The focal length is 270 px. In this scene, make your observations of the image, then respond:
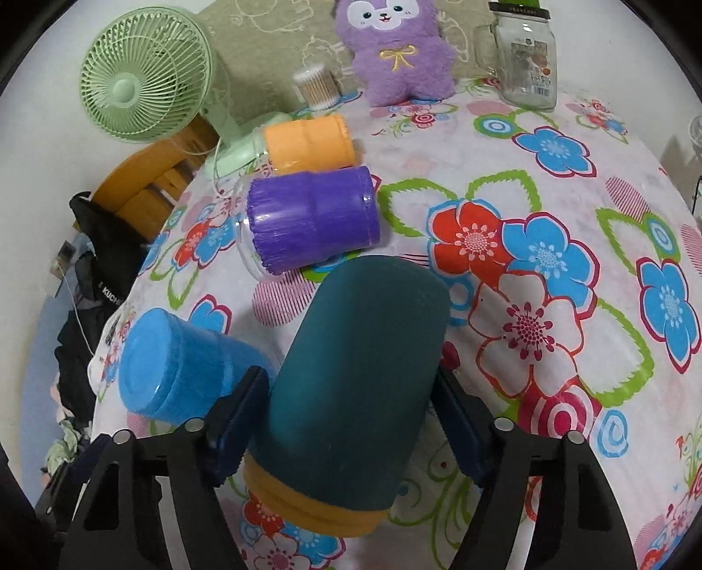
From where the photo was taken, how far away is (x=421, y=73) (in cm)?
22.9

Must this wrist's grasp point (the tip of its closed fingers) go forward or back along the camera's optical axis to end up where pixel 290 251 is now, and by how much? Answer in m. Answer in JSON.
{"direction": "forward", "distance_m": 0.019}

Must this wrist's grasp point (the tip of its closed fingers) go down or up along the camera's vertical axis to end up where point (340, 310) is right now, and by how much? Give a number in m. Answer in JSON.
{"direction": "up", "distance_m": 0.033}

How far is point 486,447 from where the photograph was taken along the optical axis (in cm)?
6.4

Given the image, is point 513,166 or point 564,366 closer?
point 564,366

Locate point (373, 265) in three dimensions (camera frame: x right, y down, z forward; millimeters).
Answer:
(10, -14, 107)

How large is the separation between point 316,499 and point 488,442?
5.5 centimetres

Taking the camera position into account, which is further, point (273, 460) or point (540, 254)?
point (540, 254)

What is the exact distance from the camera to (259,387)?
0.10 meters

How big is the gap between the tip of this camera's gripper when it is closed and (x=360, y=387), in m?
0.05

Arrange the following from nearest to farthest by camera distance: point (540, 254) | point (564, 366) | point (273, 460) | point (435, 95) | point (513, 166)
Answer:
point (273, 460) < point (564, 366) < point (540, 254) < point (513, 166) < point (435, 95)

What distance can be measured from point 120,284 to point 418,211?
0.91 meters

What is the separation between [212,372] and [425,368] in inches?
3.62

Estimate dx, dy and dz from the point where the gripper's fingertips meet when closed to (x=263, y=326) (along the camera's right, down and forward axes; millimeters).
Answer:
(-60, -18, 51)

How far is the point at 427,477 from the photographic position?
0.343 ft

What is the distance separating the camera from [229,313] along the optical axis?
19.9cm

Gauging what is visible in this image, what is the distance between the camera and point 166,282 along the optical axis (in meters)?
0.27

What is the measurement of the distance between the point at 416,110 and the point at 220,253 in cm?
27.6

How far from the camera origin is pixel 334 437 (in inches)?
2.95

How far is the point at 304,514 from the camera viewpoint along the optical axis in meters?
0.07

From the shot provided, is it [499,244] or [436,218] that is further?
[436,218]

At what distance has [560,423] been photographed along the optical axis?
9.1 centimetres

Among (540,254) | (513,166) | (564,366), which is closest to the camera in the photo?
(564,366)

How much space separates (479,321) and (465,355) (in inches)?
0.79

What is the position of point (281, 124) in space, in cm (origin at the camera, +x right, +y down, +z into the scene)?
(-5.8, -15.3, 19.4)

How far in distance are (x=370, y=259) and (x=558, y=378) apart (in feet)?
0.37

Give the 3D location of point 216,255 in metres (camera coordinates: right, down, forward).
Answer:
(-0.131, -0.044, 0.244)
